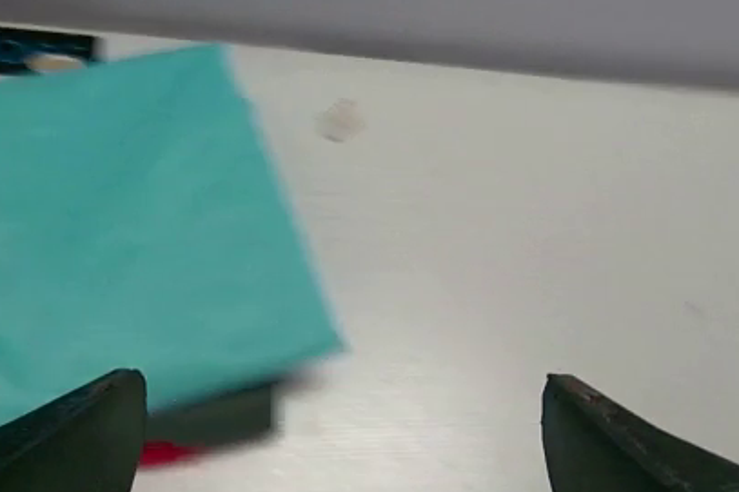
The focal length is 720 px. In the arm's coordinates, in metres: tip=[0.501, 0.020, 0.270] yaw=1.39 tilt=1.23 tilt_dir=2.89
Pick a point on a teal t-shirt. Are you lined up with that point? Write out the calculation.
Teal t-shirt: at (35, 265)
Going straight down, the gripper lands at: (263, 490)
Offset right in the picture ≈ -0.117 m
Offset up in the picture ≈ 0.094 m
Picture right, in the arm's axes = (cos(yaw), sin(yaw)) = (cos(1.39), sin(1.39)) = (0.180, 0.984)
Picture up, in the arm's axes = (-sin(yaw), cos(yaw)) = (-0.984, 0.180)
Move = offset right × picture right + offset up × picture up = -0.117 × (0.180, 0.984) + 0.094 × (-0.984, 0.180) = (-0.114, -0.098) m
Goal = tip + move = (0.501, 0.020) + (-0.114, -0.098) = (0.387, -0.078) m
Distance to move = √((-0.114)² + (-0.098)²) = 0.150 m
Lined up (within 0.02 m)? 0.150 ≥ 0.02, so no
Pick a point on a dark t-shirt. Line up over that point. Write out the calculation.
Dark t-shirt: at (226, 411)
Going straight down, the gripper lands at: (263, 490)
Offset right in the picture ≈ -0.023 m
Offset up in the picture ≈ 0.032 m
Picture right, in the arm's axes = (cos(yaw), sin(yaw)) = (cos(1.39), sin(1.39)) = (0.180, 0.984)
Picture up, in the arm's axes = (-sin(yaw), cos(yaw)) = (-0.984, 0.180)
Move = offset right × picture right + offset up × picture up = -0.023 × (0.180, 0.984) + 0.032 × (-0.984, 0.180) = (-0.036, -0.017) m
Goal = tip + move = (0.501, 0.020) + (-0.036, -0.017) = (0.465, 0.003) m
Distance to move = √((-0.036)² + (-0.017)²) = 0.040 m
Already lined up (within 0.02 m)? 0.040 ≥ 0.02, so no
